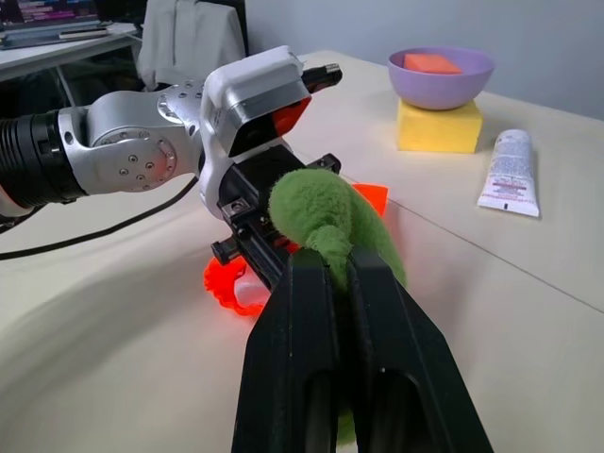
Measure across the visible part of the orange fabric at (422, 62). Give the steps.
Real span ≈ 6.8 cm
Edge pixels: (404, 61), (456, 65)
Span in pixels = √((456 − 404)² + (65 − 61)²) = 52 px
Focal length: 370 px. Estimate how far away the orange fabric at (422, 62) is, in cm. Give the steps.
Distance from the camera = focal length × real span / span in pixels = 370 × 6.8 / 52 = 48.4 cm
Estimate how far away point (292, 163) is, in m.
0.214
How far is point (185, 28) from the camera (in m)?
1.241
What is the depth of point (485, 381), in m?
0.250
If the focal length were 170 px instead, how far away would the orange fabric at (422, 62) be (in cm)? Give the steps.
Distance from the camera = focal length × real span / span in pixels = 170 × 6.8 / 52 = 22.2 cm
